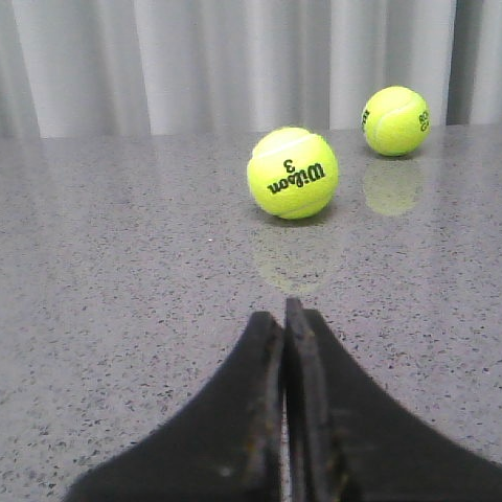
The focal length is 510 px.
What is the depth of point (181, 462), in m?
0.062
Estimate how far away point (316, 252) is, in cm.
33.8
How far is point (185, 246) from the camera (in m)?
0.356
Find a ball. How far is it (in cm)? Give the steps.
Pixel: (292, 169)
Opposite edges: (247, 173), (338, 173)
Size in the image = 338 - 247 = 91 px
Physical size ≈ 6.6 cm
Depth = focal length * physical size / size in the image = 510 * 6.6 / 91 = 37.0 cm
